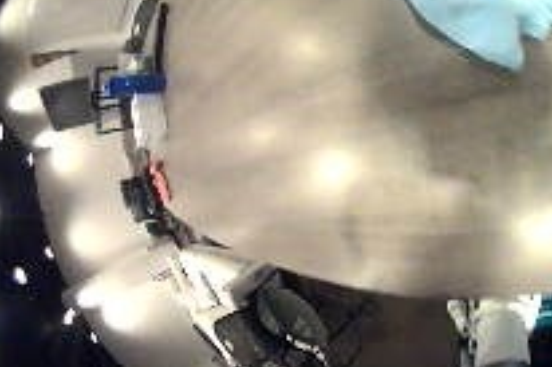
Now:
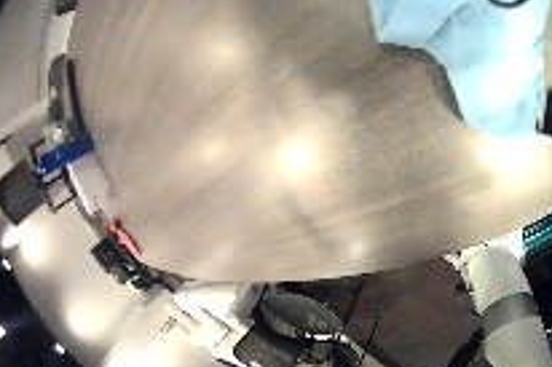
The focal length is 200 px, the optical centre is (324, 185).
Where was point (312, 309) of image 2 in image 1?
[304, 314]
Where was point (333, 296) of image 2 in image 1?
[328, 312]
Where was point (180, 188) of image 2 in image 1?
[236, 155]
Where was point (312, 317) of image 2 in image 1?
[301, 322]
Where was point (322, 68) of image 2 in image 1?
[405, 90]
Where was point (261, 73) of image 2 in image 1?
[348, 78]
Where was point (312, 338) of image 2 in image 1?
[291, 343]
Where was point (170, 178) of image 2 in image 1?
[229, 143]
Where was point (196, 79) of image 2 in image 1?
[288, 64]
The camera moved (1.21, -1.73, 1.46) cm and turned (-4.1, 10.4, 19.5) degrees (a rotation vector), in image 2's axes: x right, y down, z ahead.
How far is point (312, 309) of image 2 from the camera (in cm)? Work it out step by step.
Same point in image 1: (304, 314)
Lens distortion: too large to triangulate
Depth ≈ 105.0 cm
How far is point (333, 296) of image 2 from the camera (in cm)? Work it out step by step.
Same point in image 1: (328, 312)
Lens distortion: too large to triangulate
Depth ≈ 165.2 cm
